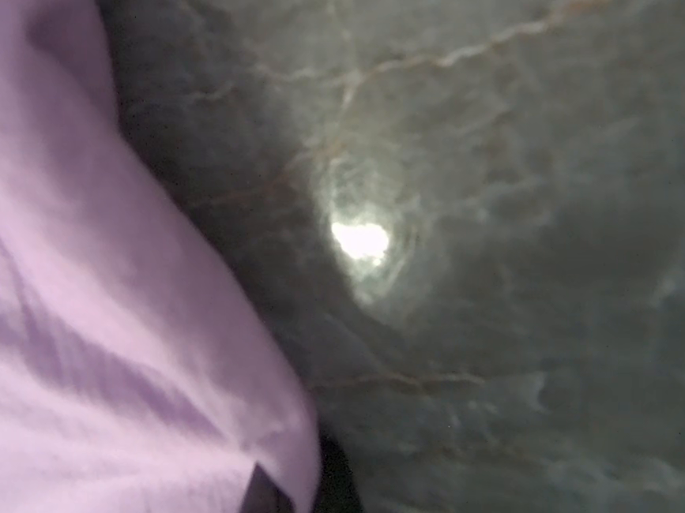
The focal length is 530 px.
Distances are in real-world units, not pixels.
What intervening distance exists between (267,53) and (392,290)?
0.034 m

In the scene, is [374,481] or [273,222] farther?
[374,481]

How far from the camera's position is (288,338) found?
88 millimetres

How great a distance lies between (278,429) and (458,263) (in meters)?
0.040

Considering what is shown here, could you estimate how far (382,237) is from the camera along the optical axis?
0.236 feet

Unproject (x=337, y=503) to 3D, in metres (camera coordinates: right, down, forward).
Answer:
(-0.001, 0.033, 0.083)

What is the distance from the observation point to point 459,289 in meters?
0.072

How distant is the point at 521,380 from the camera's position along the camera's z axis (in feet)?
0.250

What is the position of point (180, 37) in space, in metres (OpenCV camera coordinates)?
(-0.021, -0.027, 0.065)

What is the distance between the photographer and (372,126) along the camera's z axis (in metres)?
0.064

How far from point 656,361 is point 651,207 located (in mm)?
19

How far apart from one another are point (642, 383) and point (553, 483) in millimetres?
21

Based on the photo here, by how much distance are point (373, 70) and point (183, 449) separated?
73 mm

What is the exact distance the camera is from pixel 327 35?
0.196 ft

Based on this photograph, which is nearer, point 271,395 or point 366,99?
point 366,99

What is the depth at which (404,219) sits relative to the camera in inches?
2.74

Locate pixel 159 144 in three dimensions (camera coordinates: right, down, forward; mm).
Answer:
(-27, -16, 76)

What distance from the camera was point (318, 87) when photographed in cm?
6.4

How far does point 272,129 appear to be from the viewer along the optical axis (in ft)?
0.225

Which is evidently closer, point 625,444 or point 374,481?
point 625,444

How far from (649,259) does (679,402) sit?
0.019 m
